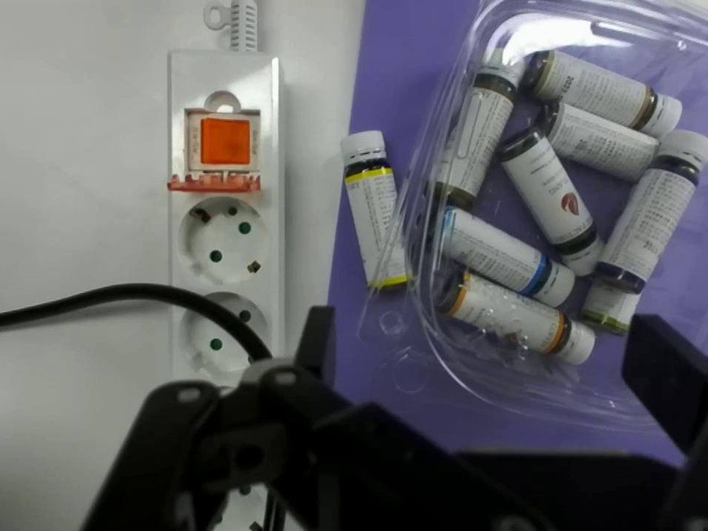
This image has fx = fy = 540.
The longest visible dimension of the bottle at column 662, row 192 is 0.080 metres.
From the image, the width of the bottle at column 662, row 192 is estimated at 0.024 metres.
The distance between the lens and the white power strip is 0.243 metres.
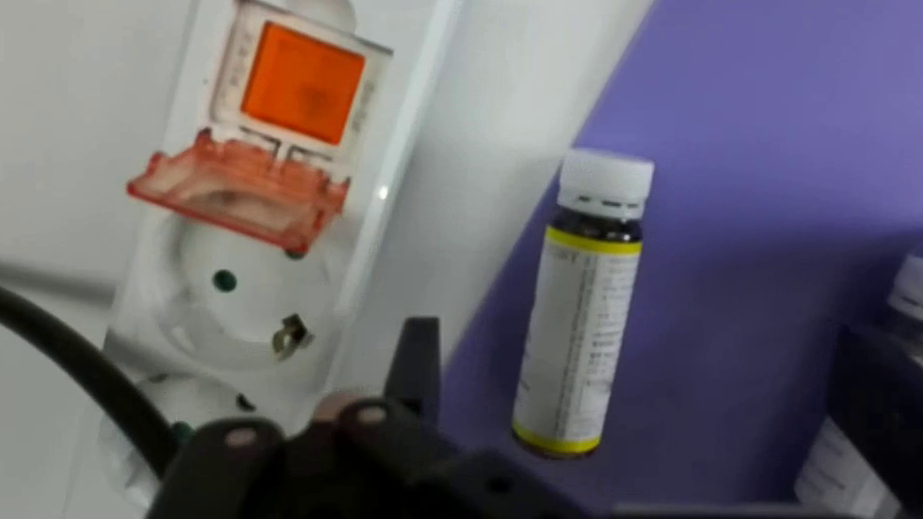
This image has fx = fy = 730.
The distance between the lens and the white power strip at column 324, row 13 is 0.145 metres.
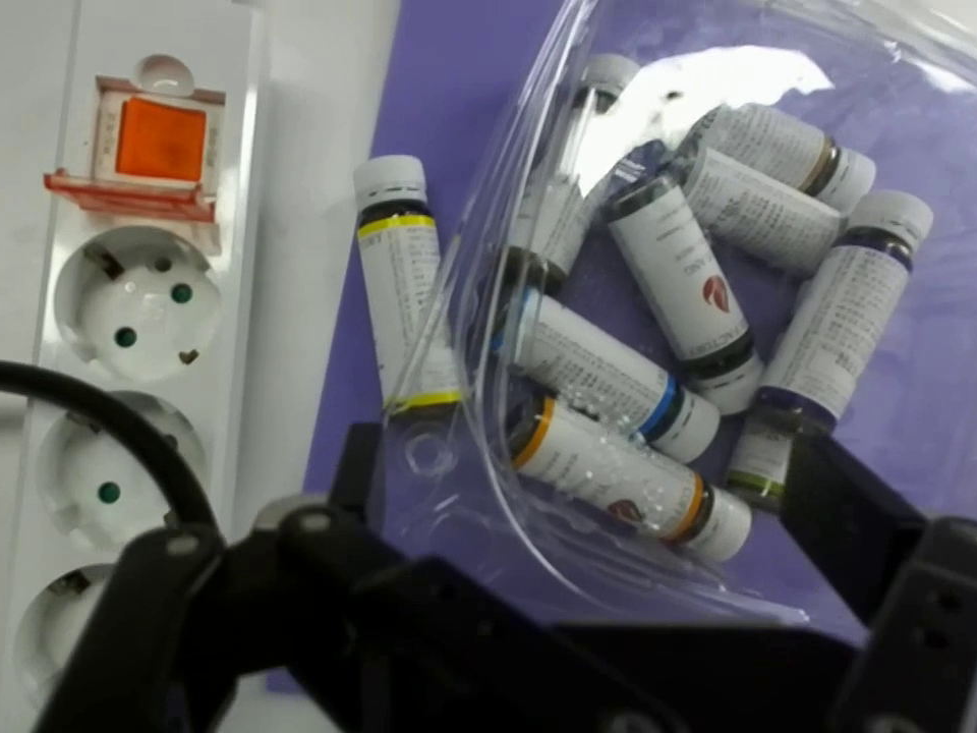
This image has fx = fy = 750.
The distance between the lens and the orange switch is 0.199 metres.
